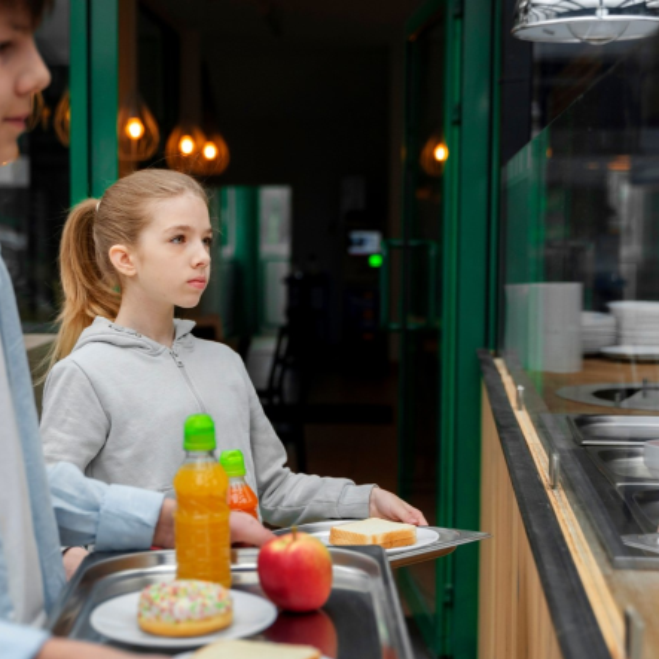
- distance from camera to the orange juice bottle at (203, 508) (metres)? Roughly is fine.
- 1.80 m
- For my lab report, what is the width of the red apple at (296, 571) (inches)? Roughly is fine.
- 3 in
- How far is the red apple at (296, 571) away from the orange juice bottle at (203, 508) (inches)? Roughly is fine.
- 6 in
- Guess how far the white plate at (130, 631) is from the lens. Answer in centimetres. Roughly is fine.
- 164 cm
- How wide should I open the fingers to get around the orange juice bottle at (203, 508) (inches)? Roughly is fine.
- 2 in
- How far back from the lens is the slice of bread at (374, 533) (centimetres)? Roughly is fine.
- 215 cm
